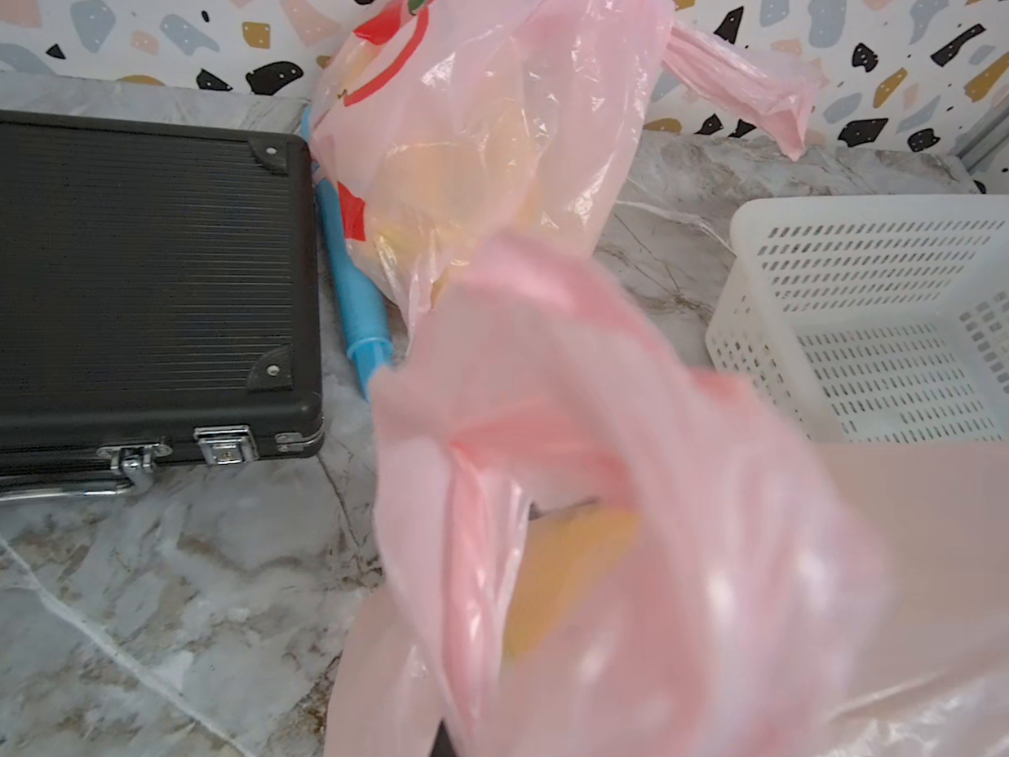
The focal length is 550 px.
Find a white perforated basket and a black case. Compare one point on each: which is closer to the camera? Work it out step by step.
White perforated basket: pixel (915, 319), depth ≈ 51.1 cm
Black case: pixel (7, 298), depth ≈ 28.0 cm
Comparison: 28.0 < 51.1
Closer to the camera: black case
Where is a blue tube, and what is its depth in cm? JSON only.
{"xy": [366, 329], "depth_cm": 35.1}
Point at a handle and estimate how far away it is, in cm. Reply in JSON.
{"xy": [132, 462], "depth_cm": 27.9}
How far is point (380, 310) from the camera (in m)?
0.360
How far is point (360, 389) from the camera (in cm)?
36.7
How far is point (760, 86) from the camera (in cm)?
29.9
